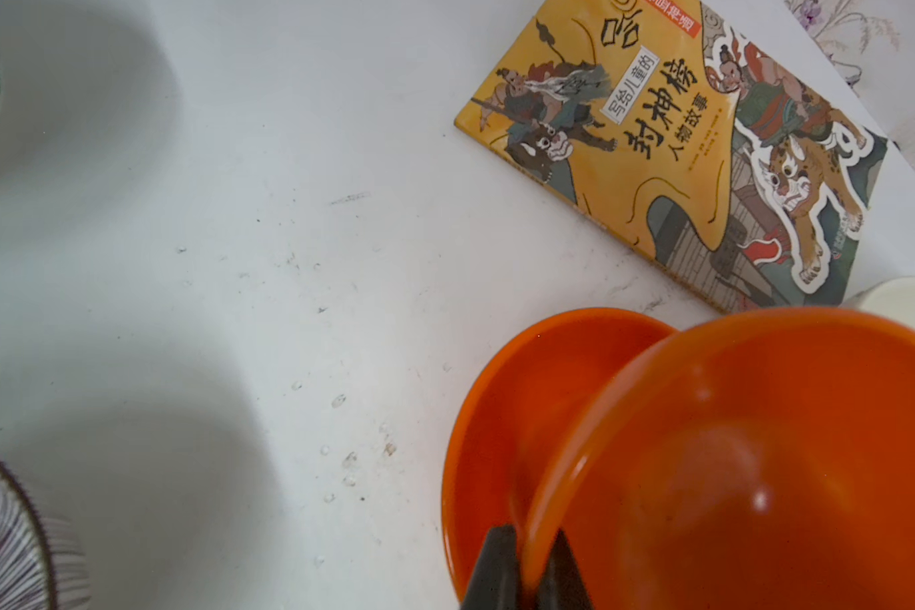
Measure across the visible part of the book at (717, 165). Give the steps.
Real size ≈ 22.8 cm
Endpoints: (529, 22), (850, 267)
Size in the image = √((850 - 529)² + (267 - 22)²) = 404 px
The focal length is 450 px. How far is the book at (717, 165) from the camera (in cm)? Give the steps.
Distance = focal length × real size / size in the image = 450 × 22.8 / 404 = 25.4 cm
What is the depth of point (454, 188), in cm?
22.6
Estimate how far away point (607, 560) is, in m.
0.110
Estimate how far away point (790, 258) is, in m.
0.254
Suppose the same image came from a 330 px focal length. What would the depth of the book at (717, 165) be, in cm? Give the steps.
Distance = focal length × real size / size in the image = 330 × 22.8 / 404 = 18.6 cm
